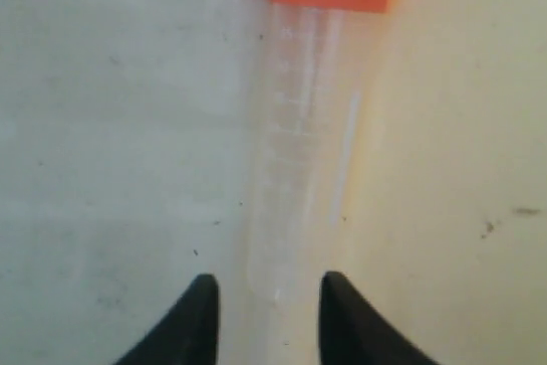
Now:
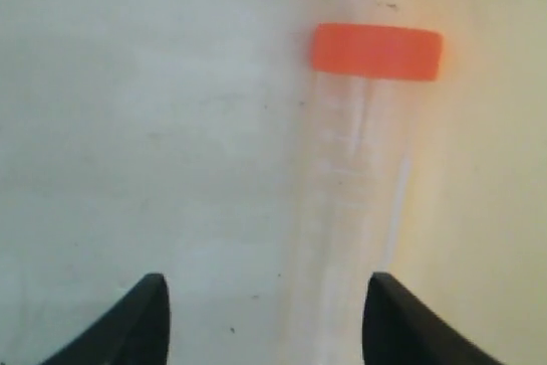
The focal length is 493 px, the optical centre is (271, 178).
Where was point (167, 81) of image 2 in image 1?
[126, 8]
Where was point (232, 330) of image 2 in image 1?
[195, 253]
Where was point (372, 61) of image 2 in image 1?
out of view
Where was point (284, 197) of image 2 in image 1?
[244, 128]
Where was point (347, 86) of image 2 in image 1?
[304, 20]
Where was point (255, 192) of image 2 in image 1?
[215, 122]
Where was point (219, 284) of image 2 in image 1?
[181, 208]
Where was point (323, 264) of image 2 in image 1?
[281, 194]
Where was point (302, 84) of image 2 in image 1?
[261, 17]
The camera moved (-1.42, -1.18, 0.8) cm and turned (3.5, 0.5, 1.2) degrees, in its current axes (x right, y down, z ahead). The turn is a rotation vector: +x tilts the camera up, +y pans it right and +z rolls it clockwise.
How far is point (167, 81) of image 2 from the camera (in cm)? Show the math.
Same point in image 1: (126, 8)
Lens distortion: small
Without the rotation = (126, 8) rotated by (-3.5, -0.5, -1.2) degrees = (121, 44)
Shift in x = 121 − 167 = -46 px
Pixels from centre = 121 − 271 = -150 px
Depth = (focal length × move right − pixels from centre × move ahead) ÷ shift = (493 × (-1.42) − (-150) × 0.8) ÷ (-46) = (-700.06 − (-120)) ÷ (-46) = -580.06 ÷ (-46) = 12.6 cm
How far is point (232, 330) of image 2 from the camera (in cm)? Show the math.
Same point in image 1: (195, 253)
Lens distortion: small
Without the rotation = (195, 253) rotated by (-3.5, -0.5, -1.2) degrees = (192, 286)
Shift in y = 286 − 330 = -44 px
Pixels from centre = 286 − 178 = 108 px
Depth = (focal length × move down − pixels from centre × move ahead) ÷ shift = (493 × (-1.18) − 108 × 0.8) ÷ (-44) = (-581.74 − 86.4) ÷ (-44) = -668.14 ÷ (-44) = 15.2 cm
